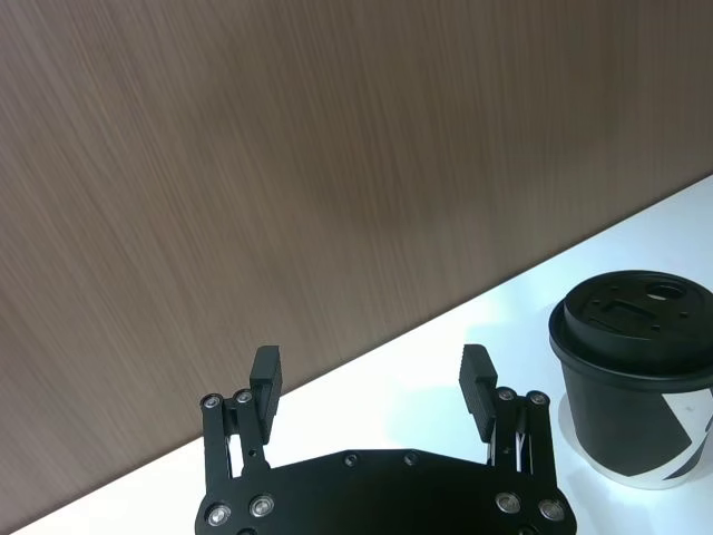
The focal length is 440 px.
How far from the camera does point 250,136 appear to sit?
33.8cm

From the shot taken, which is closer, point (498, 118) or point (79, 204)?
point (79, 204)

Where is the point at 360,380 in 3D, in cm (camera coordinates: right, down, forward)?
(0.5, 10.3, 40.8)

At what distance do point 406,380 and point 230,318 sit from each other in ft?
0.537

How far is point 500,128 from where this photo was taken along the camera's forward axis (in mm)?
435

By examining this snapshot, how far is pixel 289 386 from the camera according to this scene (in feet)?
1.371

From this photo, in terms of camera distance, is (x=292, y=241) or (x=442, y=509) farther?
(x=292, y=241)

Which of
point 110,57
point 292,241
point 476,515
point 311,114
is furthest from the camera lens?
point 292,241

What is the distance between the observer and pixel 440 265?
453mm

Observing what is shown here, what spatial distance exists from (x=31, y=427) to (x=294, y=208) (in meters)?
0.265

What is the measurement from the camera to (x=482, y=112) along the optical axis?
42.0 cm

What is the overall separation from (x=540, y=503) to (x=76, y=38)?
1.147 ft

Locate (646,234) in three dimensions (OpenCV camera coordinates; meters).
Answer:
(0.336, -0.041, 0.501)

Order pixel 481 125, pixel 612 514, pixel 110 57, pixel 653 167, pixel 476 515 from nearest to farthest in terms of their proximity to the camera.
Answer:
pixel 476 515
pixel 612 514
pixel 110 57
pixel 481 125
pixel 653 167

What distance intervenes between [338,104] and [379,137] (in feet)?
0.154

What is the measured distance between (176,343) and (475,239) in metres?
0.307

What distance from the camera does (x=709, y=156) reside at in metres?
0.594

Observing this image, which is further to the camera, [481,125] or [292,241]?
[481,125]

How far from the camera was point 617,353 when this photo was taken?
21.4cm

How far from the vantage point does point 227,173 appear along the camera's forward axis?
0.339m

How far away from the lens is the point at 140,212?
12.67 inches

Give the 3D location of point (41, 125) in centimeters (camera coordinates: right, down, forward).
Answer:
(-20.5, -9.4, 28.3)

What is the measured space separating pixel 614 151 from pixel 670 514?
16.14 inches
